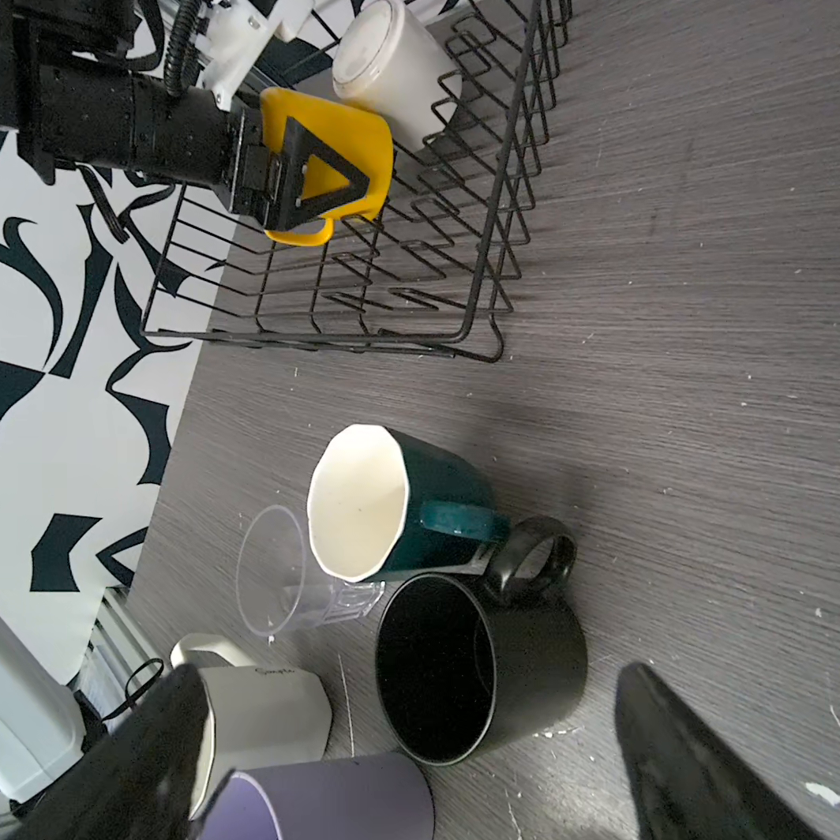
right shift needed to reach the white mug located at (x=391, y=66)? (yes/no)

No

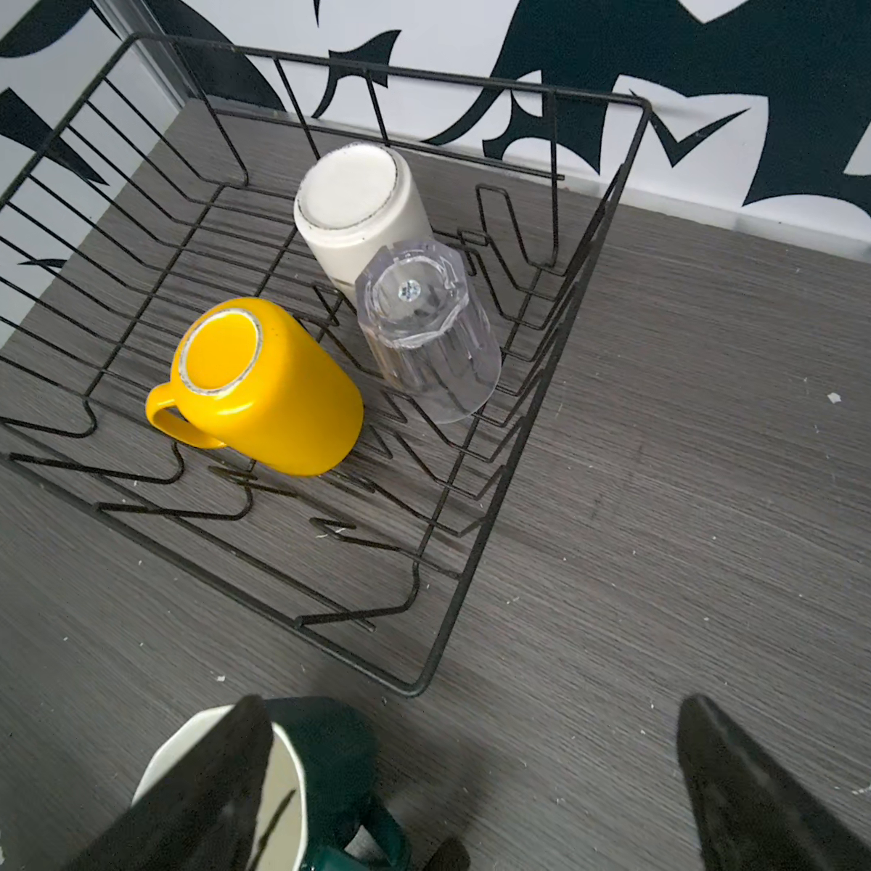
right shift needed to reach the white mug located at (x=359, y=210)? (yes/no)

No

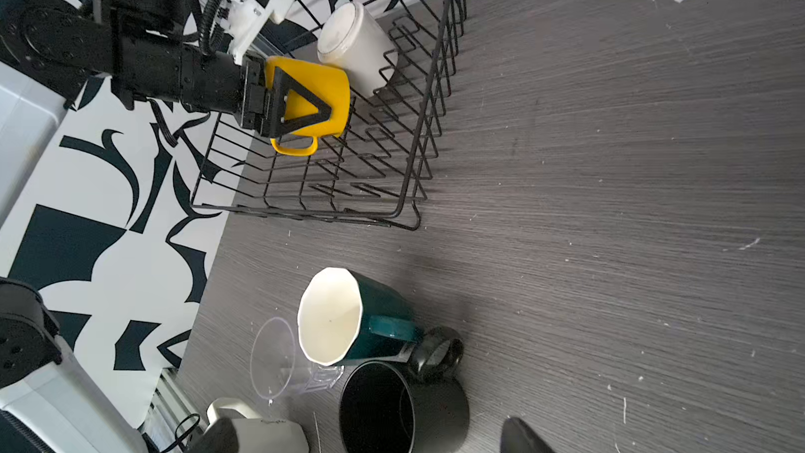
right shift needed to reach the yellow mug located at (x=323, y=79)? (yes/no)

No

